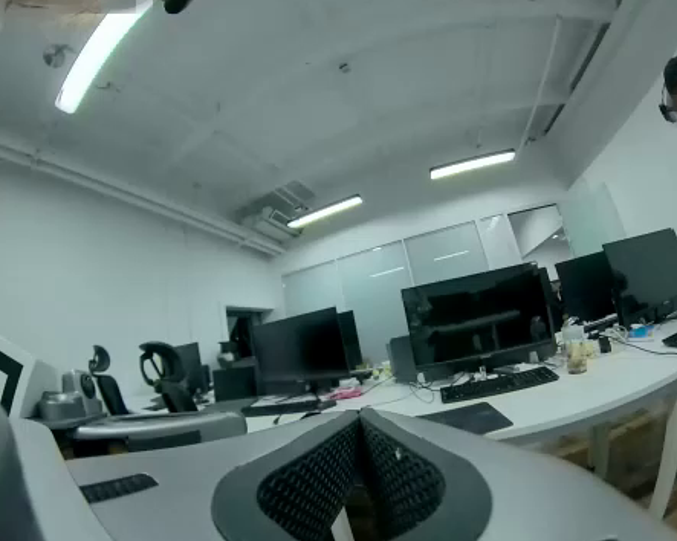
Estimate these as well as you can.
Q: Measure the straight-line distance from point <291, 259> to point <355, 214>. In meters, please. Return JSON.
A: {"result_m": 1.44}
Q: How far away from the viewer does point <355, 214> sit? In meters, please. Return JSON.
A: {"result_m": 3.97}
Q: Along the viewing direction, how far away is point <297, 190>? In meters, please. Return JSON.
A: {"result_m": 3.92}
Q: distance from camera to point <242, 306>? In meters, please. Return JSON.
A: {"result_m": 3.59}
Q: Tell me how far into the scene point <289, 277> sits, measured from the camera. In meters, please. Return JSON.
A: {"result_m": 4.28}
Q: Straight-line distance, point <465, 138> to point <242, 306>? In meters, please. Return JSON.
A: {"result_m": 4.43}
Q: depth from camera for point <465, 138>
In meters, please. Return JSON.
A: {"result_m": 3.12}
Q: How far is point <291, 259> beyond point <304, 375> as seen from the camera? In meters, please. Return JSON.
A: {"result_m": 3.19}
